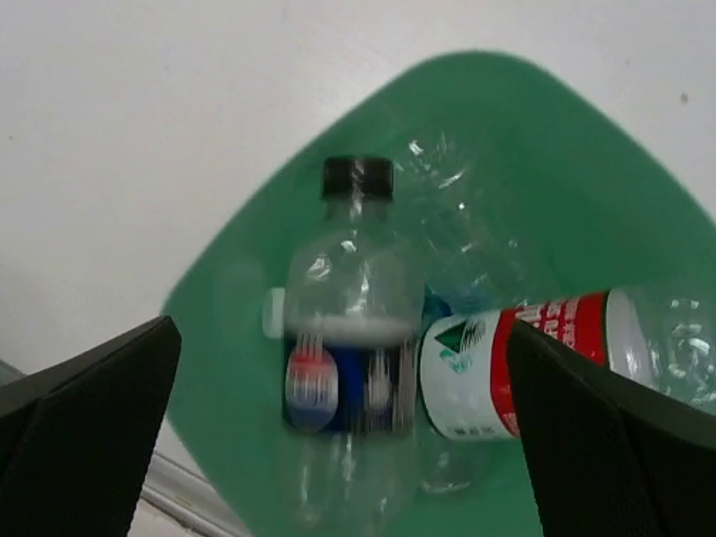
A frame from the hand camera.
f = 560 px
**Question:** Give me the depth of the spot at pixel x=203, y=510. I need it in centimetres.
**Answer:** about 47.8 cm

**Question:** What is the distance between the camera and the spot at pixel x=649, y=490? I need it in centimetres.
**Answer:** about 7.4 cm

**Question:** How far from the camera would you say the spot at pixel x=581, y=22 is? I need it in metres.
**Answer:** about 0.462 m

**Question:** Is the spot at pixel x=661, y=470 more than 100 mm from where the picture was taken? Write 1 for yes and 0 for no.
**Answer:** 0

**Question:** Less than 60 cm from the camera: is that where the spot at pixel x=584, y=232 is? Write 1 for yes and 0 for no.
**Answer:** 1

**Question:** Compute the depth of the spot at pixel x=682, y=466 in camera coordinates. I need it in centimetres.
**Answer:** about 6.6 cm

